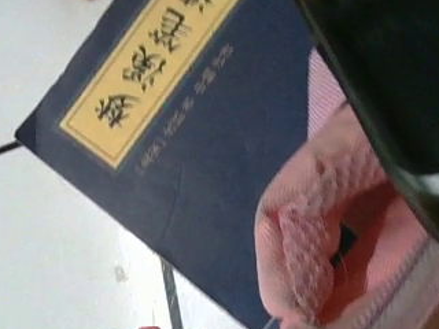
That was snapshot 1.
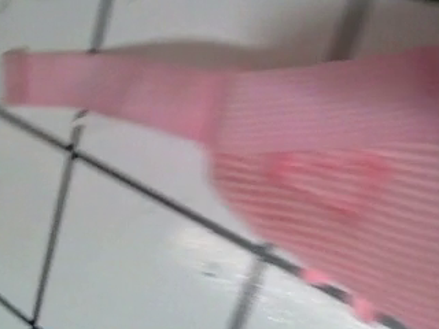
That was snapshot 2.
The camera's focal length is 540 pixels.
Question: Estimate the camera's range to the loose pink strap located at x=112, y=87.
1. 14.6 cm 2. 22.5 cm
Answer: 2

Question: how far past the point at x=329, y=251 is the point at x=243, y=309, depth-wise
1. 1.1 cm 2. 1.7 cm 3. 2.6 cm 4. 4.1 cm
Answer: 4

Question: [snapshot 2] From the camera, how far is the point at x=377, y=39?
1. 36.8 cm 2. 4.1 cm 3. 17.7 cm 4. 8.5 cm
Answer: 3

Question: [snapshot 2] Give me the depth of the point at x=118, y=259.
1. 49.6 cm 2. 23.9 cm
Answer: 2

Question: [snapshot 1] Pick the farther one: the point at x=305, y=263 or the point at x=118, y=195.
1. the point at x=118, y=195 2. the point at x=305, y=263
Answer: 1

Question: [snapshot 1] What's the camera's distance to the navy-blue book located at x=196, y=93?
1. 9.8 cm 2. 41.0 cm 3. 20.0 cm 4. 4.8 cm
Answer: 3

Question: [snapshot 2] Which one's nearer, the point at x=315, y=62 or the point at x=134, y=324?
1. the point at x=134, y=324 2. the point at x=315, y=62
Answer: 2

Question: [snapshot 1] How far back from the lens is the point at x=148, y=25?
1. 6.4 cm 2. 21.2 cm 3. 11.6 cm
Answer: 2

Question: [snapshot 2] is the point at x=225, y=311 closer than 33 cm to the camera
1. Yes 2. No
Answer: 1

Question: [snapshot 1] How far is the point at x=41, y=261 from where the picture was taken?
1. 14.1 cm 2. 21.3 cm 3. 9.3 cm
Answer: 2

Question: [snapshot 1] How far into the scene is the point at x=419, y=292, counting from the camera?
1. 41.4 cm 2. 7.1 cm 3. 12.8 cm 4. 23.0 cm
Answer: 3

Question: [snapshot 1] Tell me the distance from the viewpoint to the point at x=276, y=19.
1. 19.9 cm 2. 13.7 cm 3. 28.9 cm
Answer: 1

